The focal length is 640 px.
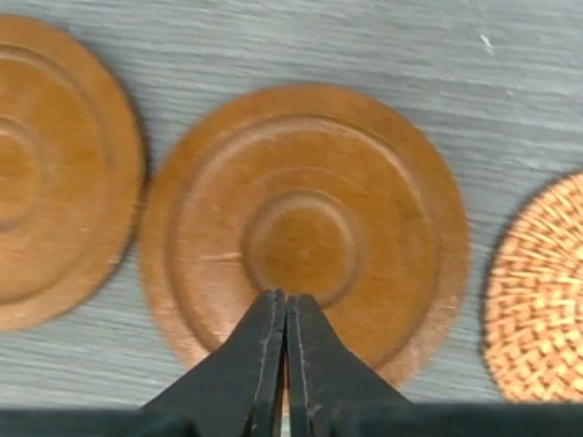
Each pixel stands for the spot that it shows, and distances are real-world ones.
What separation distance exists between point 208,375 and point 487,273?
0.147m

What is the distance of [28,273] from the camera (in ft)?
0.715

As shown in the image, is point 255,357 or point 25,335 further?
point 25,335

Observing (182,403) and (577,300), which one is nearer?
(182,403)

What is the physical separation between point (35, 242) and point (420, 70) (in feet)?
0.474

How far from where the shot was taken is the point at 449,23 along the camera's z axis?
22.1cm

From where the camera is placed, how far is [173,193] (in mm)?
216

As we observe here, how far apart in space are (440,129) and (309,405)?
15.6 centimetres

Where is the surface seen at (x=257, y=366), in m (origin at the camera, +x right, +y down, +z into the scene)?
(-0.005, 0.023, 0.098)

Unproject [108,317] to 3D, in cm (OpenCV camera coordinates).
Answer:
(-6.4, 3.5, 22.5)

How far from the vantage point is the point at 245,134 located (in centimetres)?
21.3

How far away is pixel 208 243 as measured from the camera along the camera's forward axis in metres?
0.214

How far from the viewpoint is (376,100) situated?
0.221 meters

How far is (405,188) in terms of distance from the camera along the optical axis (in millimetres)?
210

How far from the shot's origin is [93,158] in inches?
8.57

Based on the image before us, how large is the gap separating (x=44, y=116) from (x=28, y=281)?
0.057 meters

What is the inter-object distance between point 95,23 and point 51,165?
0.175 feet

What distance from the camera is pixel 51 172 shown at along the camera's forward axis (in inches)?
8.67

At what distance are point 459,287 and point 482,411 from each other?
18.1 cm

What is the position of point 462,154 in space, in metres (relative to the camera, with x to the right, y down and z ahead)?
(0.059, -0.022, 0.219)
